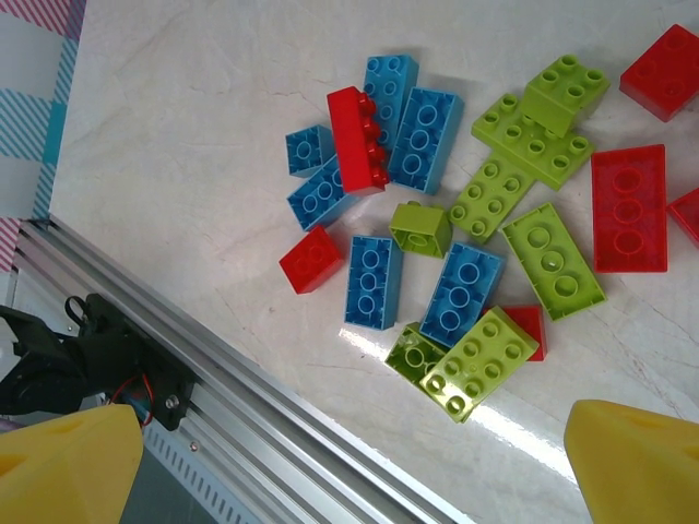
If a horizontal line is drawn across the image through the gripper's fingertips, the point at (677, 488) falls below it.
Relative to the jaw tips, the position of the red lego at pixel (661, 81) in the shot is higher.
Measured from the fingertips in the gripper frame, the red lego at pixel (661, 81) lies 15.7 centimetres right, 6.0 centimetres up and 16.6 centimetres forward.
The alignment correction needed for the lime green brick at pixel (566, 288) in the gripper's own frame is 12.6 centimetres right and 5.0 centimetres down.
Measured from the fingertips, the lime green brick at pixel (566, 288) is 20.1 centimetres away.
